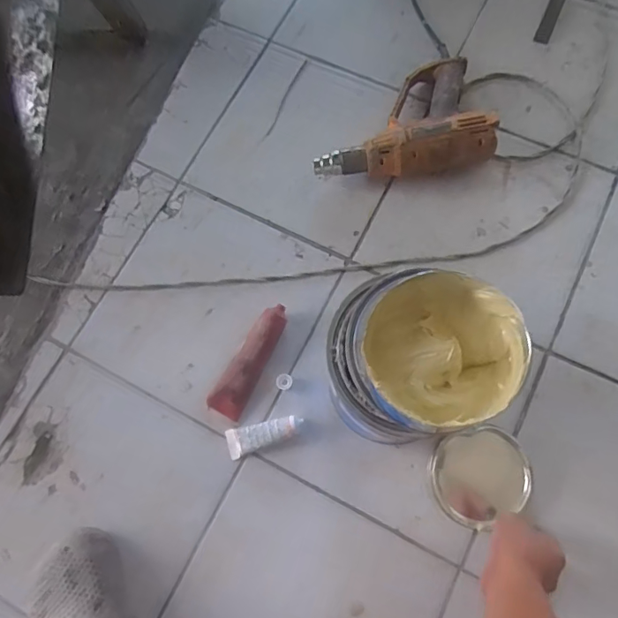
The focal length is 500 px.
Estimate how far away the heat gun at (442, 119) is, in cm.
76.0
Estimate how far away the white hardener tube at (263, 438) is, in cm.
66.2
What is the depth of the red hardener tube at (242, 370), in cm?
68.2
